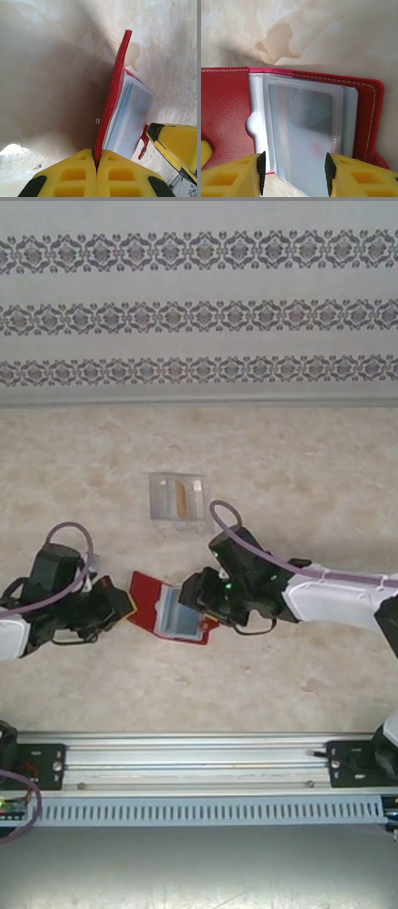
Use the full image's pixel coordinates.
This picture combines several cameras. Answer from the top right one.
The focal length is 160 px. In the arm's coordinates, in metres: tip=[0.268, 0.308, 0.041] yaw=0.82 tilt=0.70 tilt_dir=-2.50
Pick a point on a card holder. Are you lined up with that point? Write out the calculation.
Card holder: pixel (216, 107)
Where the gripper would land, going straight down: (314, 145)
Gap right in the picture ≈ -0.085 m
Gap up in the picture ≈ 0.014 m
Picture right, in the arm's axes = (cos(yaw), sin(yaw)) = (cos(0.82), sin(0.82)) = (0.682, 0.731)
Picture up, in the arm's axes = (-sin(yaw), cos(yaw)) = (-0.731, 0.682)
Move = gap right × picture right + gap up × picture up = -0.085 × (0.682, 0.731) + 0.014 × (-0.731, 0.682) = (-0.068, -0.053) m
Goal = tip + move = (0.268, 0.308) + (-0.068, -0.053) = (0.200, 0.255) m
Distance to move = √((-0.068)² + (-0.053)²) = 0.086 m
Lined up (within 0.02 m)? 0.086 ≥ 0.02, so no
